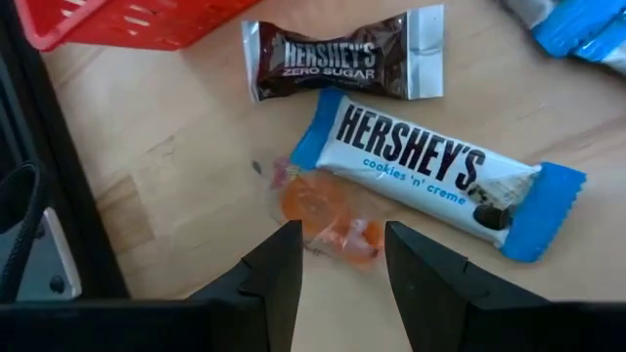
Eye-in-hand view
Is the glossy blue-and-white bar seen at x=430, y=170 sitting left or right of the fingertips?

Right

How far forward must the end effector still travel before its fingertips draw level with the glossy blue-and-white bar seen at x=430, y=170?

About 0.008 m

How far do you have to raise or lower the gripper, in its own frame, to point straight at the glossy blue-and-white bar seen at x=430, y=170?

Up by 0.020 m

